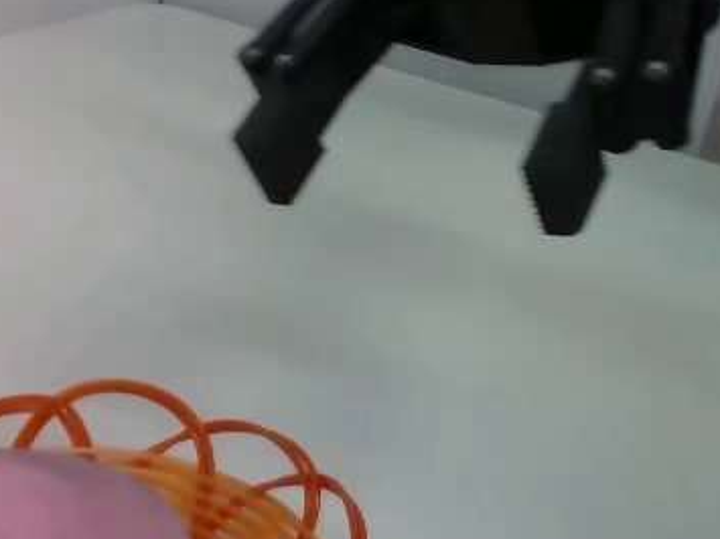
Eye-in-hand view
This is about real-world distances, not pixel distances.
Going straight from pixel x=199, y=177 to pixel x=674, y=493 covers 27 centimetres.
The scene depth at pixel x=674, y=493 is 38 centimetres.
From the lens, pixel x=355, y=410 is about 40 centimetres away.
